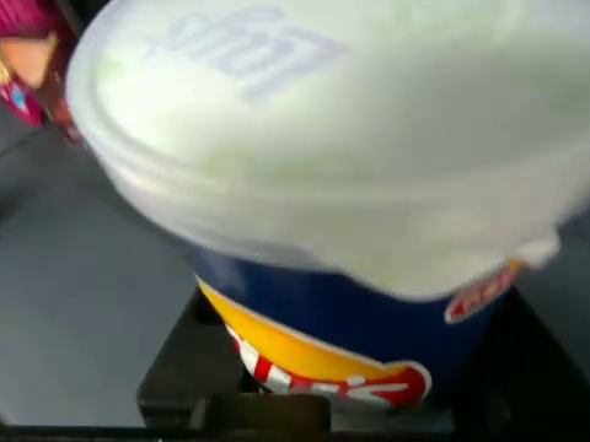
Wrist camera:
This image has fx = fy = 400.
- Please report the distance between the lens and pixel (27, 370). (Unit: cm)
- 25.3cm
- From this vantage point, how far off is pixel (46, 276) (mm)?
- 298mm
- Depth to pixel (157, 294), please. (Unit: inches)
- 11.0in
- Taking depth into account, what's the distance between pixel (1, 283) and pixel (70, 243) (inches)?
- 2.0in
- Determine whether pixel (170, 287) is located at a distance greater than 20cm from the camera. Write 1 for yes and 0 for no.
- 1
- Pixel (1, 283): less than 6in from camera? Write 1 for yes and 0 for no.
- 0
